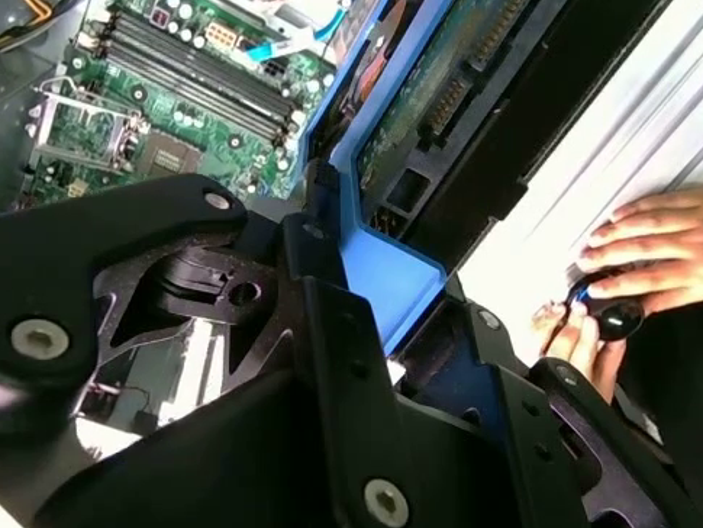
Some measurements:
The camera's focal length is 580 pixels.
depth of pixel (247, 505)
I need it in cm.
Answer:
Depth: 6.4cm.
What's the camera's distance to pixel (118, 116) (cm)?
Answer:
Depth: 39.9cm.
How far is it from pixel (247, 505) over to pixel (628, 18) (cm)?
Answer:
approx 10.9cm
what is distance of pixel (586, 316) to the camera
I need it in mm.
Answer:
The camera is 498mm from pixel (586, 316).
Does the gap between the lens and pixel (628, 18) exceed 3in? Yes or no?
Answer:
yes
